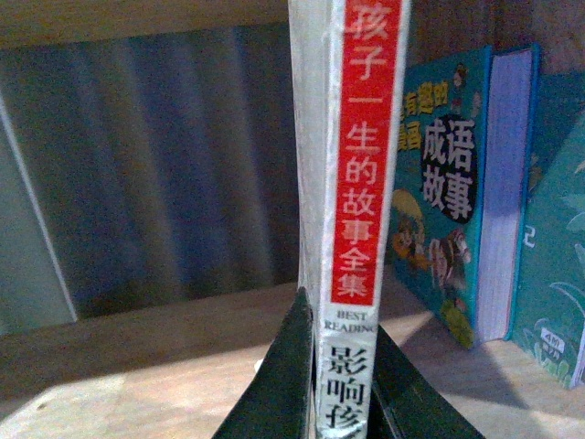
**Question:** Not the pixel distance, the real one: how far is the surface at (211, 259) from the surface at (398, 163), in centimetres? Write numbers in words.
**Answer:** thirty-two centimetres

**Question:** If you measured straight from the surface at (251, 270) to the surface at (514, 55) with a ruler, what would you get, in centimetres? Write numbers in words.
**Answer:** forty-five centimetres

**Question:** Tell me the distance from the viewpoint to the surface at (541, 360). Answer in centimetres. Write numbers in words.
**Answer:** twenty-nine centimetres

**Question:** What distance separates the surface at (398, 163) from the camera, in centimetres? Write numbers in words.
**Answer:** forty centimetres

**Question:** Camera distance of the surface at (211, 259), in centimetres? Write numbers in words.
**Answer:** fifty-seven centimetres

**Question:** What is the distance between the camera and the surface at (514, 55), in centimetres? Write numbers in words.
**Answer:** twenty-five centimetres

